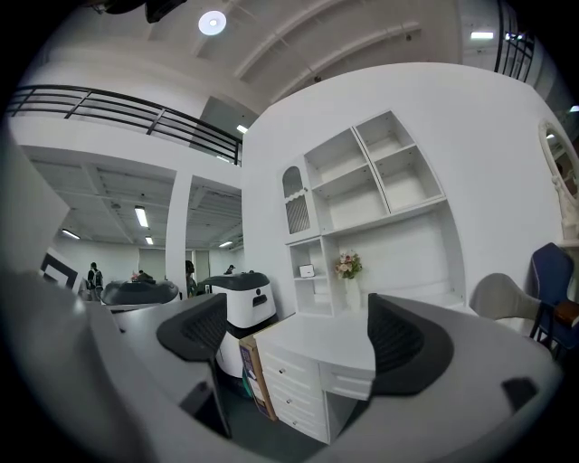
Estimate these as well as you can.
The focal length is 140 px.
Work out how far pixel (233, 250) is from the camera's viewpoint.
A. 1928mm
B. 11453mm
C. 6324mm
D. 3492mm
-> C
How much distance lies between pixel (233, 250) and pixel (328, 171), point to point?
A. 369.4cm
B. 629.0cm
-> B
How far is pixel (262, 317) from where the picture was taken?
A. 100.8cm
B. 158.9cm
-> A
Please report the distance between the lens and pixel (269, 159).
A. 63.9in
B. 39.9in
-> A
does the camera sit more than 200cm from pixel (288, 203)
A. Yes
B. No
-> B
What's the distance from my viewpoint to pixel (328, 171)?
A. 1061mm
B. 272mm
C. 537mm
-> A
